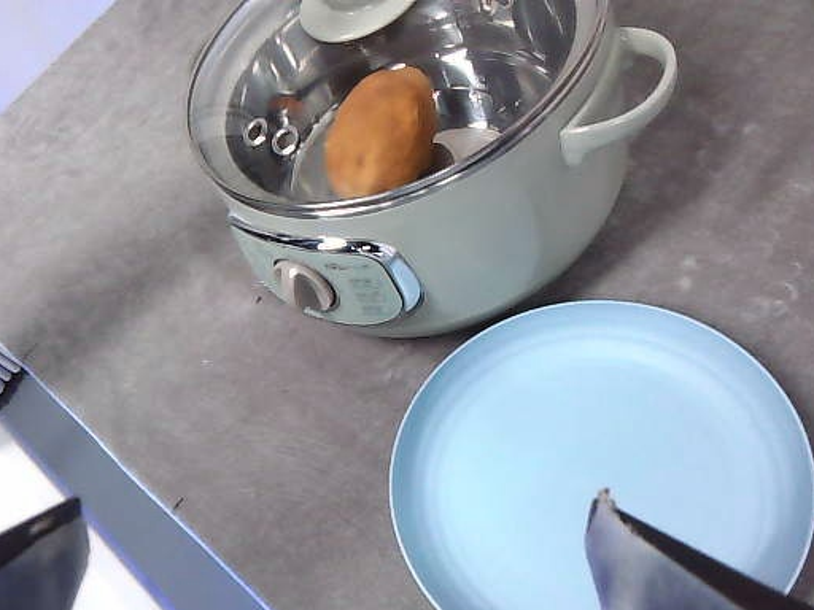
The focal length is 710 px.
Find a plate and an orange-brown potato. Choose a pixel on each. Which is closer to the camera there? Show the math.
Plate: pixel (600, 477), depth ≈ 37.5 cm
Orange-brown potato: pixel (379, 131), depth ≈ 41.5 cm
Comparison: 37.5 < 41.5
Closer to the camera: plate
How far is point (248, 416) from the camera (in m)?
0.482
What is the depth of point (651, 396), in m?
0.384
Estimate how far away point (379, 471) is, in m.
0.428
